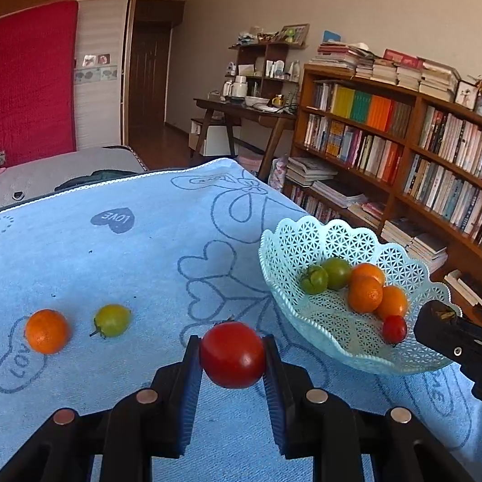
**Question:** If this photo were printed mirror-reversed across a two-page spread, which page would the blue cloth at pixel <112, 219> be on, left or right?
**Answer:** Right

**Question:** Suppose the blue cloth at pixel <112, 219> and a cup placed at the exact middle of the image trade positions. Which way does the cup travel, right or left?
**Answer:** Left

